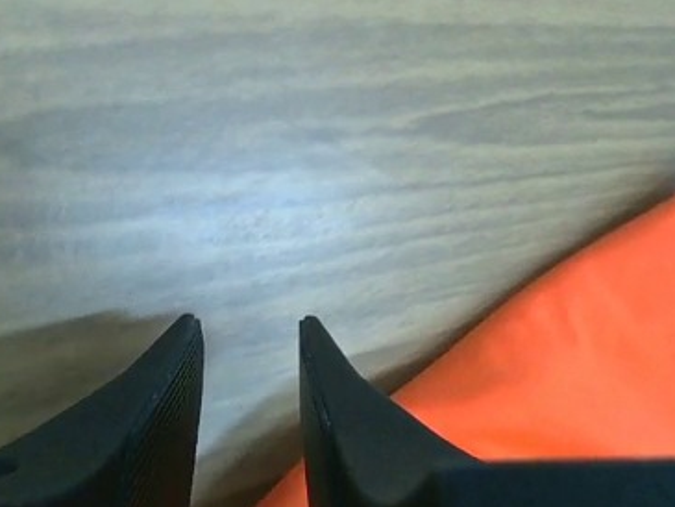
Query: In terms of distance from the camera, does the surface at (30, 385) exceed the surface at (245, 74)? (Y/N)
Result: N
Query: Which of the surface at (21, 230) and the surface at (276, 500) is at the front, depth-wise?
Result: surface at (21, 230)
Query: Depth reading at the surface at (49, 21) (millimeters)? Roughly is fine.
Result: 147
Query: What's farther from the viewpoint: the surface at (594, 293) or the surface at (324, 224)?
Result: surface at (594, 293)
